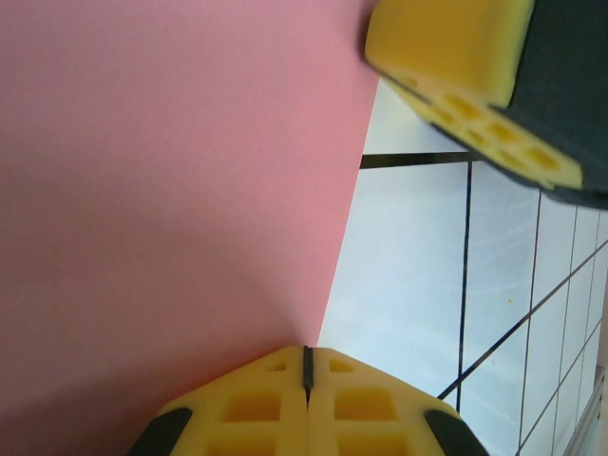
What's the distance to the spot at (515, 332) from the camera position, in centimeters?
22.1 centimeters.
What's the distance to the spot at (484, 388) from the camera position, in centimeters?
19.5 centimeters.
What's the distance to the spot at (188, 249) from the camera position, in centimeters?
7.3 centimeters.
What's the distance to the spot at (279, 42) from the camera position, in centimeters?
8.1 centimeters.
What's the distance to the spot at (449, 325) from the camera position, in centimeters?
15.6 centimeters.
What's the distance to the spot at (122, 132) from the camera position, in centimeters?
6.2 centimeters.
